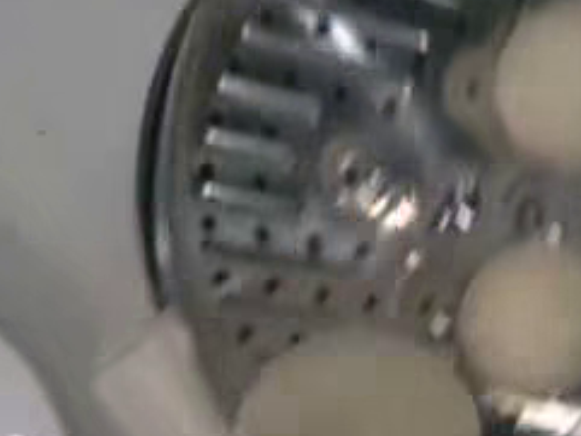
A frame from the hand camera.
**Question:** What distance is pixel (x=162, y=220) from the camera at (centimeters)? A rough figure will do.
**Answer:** 35 cm

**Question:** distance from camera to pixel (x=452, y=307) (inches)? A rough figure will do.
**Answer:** 15 in

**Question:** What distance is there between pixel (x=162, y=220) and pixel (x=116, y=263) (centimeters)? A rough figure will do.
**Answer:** 16 cm

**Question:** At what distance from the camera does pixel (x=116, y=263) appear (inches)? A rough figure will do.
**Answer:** 19 in

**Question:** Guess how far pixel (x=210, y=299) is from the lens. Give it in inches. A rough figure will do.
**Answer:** 14 in

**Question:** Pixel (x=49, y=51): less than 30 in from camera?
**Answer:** yep

